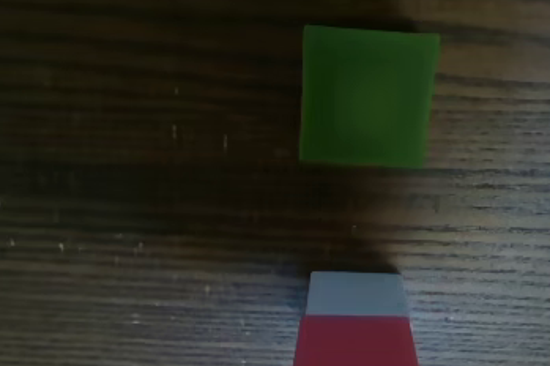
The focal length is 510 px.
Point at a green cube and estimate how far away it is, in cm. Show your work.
Position in the image: (369, 67)
Edges: (363, 164), (372, 32)
Apparent span = sqrt((372 - 363)^2 + (164 - 32)^2) = 132 px
Physical span ≈ 2.5 cm
Depth = focal length * physical span / apparent span = 510 * 2.5 / 132 = 9.7 cm
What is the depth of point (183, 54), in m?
0.122
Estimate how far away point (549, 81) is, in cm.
12.3
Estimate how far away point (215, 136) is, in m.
0.129
